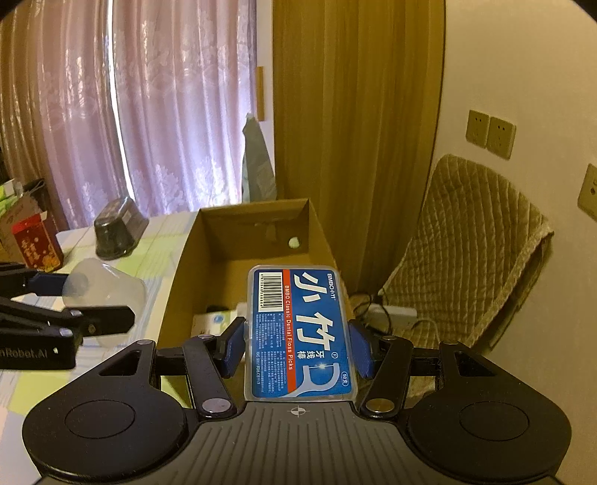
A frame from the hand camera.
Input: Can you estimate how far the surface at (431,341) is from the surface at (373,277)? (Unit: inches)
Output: About 15.4 inches.
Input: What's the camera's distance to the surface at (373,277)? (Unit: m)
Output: Depth: 1.065 meters.
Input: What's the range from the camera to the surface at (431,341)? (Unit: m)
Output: It's about 0.729 meters away.
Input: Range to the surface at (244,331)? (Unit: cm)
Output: Depth: 12.5 centimeters.
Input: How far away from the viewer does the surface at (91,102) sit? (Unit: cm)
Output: About 106.4 centimeters.
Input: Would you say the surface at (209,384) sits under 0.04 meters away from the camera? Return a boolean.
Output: false
